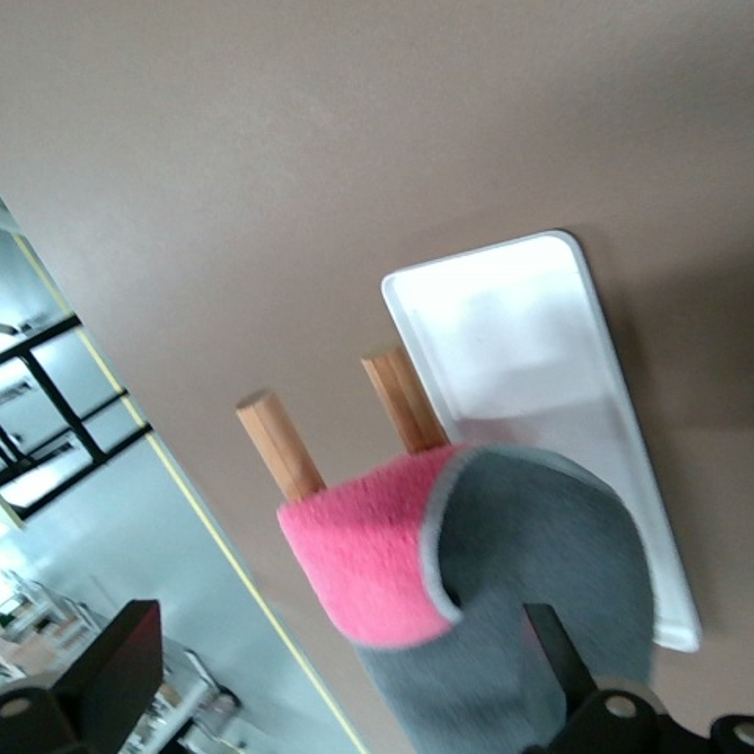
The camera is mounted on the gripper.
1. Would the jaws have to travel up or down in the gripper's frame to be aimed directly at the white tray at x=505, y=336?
Move up.
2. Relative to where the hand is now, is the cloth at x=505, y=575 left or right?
Pretty sure it's right.
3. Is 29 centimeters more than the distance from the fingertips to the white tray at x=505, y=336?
yes
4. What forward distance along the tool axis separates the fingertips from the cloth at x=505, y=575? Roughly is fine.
Looks like 5 centimeters.
